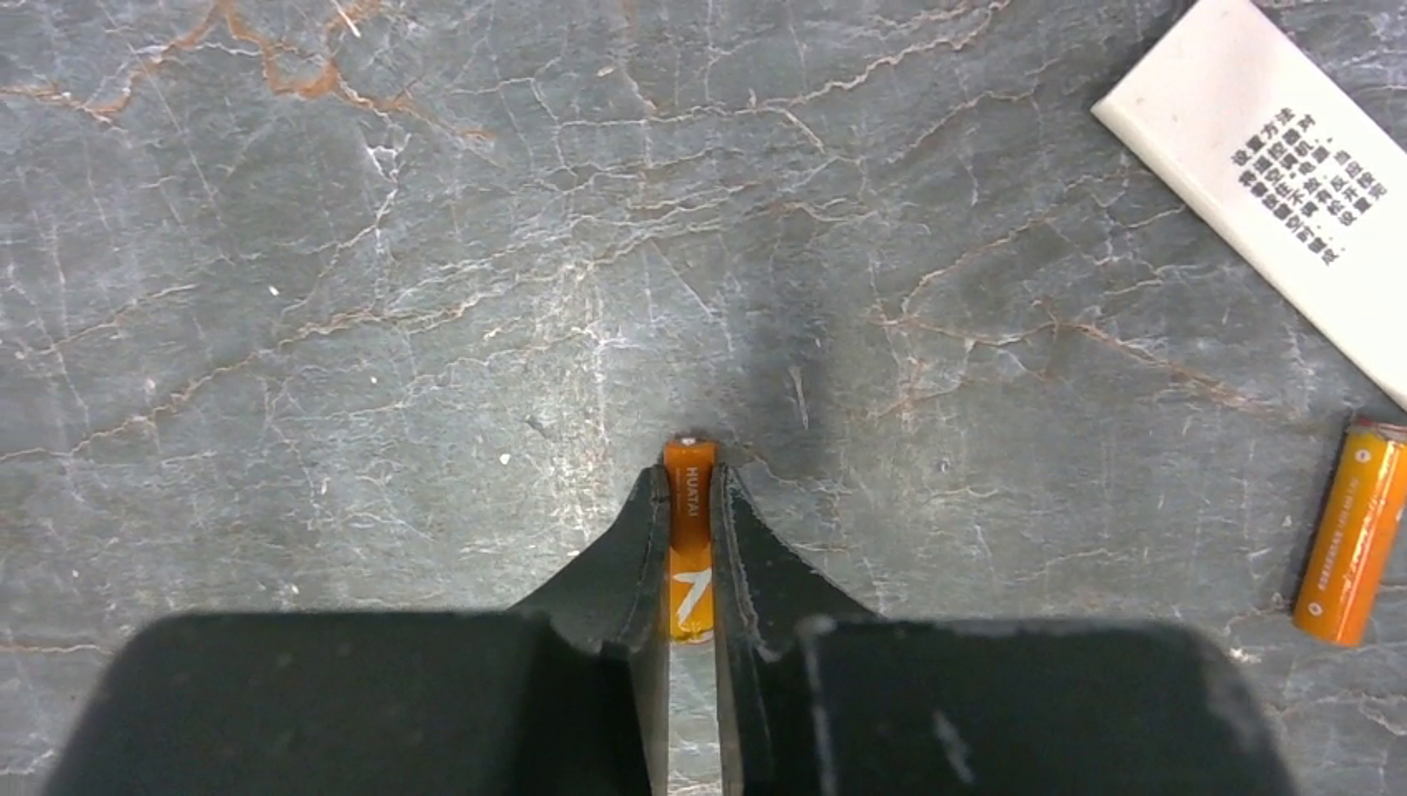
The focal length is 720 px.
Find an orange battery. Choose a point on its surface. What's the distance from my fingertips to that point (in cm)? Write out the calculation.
Where the fingertips would meet: at (693, 482), depth ≈ 14.9 cm
Orange battery: at (1364, 504), depth ≈ 13.2 cm
Forward = object depth - fingertip depth = 13.2 - 14.9 = -1.7 cm
Right of the fingertips ≈ 12.5 cm
Down from the fingertips ≈ 0.2 cm
Straight-line distance = sqrt(forward^2 + right^2 + down^2) = sqrt((-1.7)^2 + 12.5^2 + 0.2^2) = 12.6 cm
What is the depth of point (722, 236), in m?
0.144
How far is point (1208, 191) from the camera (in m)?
0.129
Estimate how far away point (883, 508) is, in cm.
15.1
